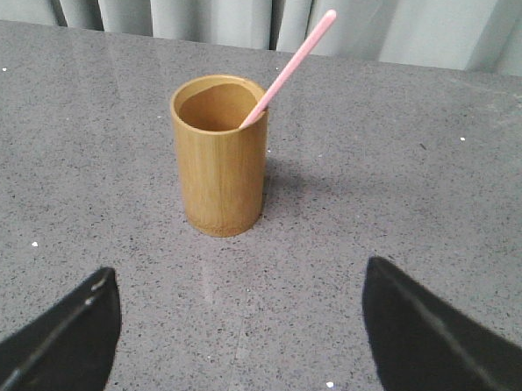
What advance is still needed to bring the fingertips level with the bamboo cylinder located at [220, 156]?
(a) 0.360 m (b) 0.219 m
b
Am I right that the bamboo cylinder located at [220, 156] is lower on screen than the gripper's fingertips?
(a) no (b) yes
a
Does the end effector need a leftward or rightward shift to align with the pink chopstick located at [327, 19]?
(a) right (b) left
a
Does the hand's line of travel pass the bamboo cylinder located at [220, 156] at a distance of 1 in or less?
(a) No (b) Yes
a
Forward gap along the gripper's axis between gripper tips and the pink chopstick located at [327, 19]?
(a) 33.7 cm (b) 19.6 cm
b
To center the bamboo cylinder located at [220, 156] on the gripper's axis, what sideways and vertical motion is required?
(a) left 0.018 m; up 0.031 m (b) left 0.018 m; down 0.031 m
b
